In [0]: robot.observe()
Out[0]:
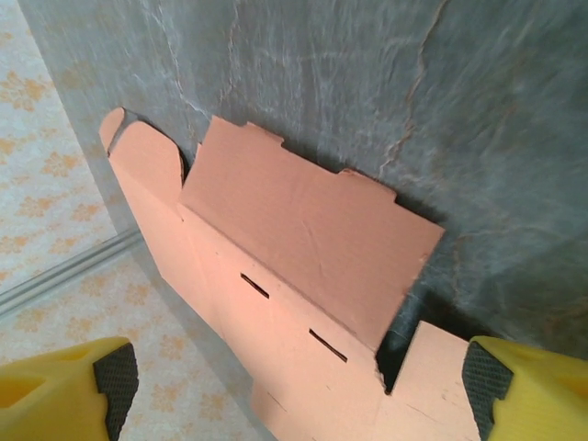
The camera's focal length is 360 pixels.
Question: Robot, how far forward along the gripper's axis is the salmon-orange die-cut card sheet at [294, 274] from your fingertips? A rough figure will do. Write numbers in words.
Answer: three centimetres

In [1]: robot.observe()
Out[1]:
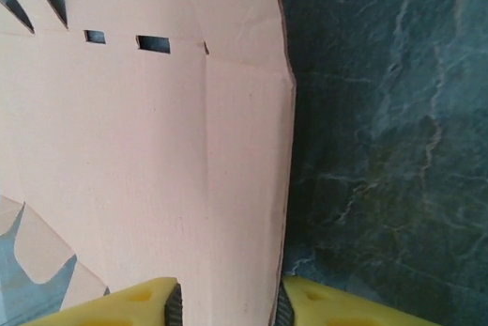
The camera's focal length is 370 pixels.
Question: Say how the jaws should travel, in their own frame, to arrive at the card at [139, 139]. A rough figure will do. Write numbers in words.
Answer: left four centimetres, then up one centimetre, then forward seven centimetres

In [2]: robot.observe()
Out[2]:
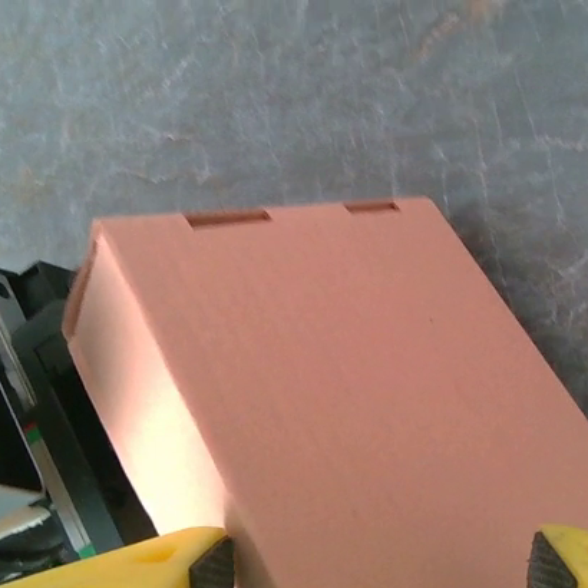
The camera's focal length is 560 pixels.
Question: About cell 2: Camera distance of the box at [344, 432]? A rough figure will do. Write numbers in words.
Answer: eleven centimetres

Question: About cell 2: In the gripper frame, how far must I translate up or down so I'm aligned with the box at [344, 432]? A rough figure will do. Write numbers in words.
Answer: up one centimetre

